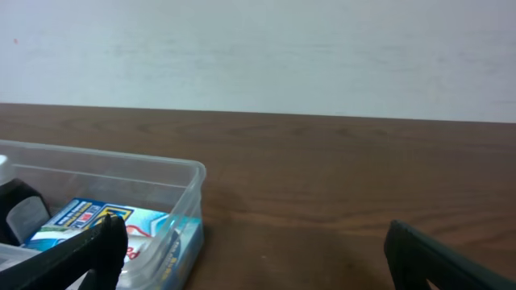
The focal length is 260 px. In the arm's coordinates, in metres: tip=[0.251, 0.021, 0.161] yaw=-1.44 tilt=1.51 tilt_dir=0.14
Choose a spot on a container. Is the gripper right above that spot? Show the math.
Container: pixel (151, 182)
Going straight down, the gripper lands: below the image
Offset right in the image ≈ -0.129 m
Offset up in the image ≈ 0.176 m
Image right, in the arm's axes = (cos(yaw), sin(yaw)) = (cos(-1.44), sin(-1.44)) = (0.130, -0.991)
Image up, in the arm's axes = (-sin(yaw), cos(yaw)) = (0.991, 0.130)
Move = offset right · image right + offset up · image up = -0.129 · (0.130, -0.991) + 0.176 · (0.991, 0.130) = (0.158, 0.151) m
Goal = tip + move = (0.251, 0.021) + (0.158, 0.151) = (0.409, 0.172) m
Distance to move = √(0.158² + 0.151²) = 0.219 m
Lined up (within 0.02 m)? 0.219 ≥ 0.02, so no
